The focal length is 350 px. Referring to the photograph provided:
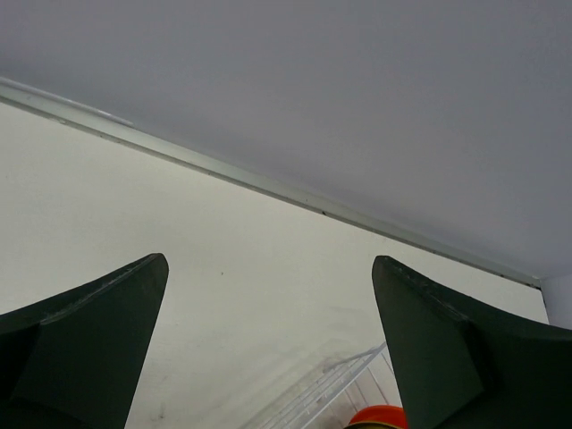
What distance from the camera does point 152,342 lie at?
0.359m

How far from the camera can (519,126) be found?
15.36 inches

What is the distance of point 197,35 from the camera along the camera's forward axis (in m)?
0.318

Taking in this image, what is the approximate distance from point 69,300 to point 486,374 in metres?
0.099

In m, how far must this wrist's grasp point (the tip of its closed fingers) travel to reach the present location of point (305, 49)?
0.248

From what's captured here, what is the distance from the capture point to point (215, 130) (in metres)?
0.441

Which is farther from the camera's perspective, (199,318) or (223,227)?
(223,227)

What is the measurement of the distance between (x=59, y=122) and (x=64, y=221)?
0.392 feet

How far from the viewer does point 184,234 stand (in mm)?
418

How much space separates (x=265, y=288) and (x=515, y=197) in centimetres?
40.4

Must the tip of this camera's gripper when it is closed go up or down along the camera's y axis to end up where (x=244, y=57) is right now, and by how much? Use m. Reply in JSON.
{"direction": "up", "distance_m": 0.174}

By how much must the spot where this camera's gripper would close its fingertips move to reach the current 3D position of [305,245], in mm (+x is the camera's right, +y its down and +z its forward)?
(38, 19, 353)

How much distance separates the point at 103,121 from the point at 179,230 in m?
0.161

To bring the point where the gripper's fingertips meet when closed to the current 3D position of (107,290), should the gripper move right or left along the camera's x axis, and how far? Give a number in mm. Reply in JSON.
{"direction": "left", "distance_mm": 45}

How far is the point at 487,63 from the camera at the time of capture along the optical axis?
0.319 metres

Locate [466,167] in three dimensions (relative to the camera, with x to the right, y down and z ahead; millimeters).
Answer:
(248, -71, 469)

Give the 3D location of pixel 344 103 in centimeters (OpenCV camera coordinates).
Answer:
(6.8, -12.8, 38.0)

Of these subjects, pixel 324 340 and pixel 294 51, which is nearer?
pixel 294 51

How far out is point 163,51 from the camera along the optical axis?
0.338 m

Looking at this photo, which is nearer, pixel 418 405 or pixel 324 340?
pixel 418 405

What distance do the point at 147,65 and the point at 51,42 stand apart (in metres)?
0.091

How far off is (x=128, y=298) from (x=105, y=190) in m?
0.321

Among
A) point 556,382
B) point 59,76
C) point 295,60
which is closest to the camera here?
point 556,382

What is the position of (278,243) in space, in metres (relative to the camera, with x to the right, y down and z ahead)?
(-0.006, 0.032, 0.480)

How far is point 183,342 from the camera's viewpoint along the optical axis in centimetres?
37.4

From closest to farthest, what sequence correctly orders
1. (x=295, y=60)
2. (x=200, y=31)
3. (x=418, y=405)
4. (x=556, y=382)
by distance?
(x=556, y=382), (x=418, y=405), (x=200, y=31), (x=295, y=60)

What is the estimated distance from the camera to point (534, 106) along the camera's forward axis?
0.363 m
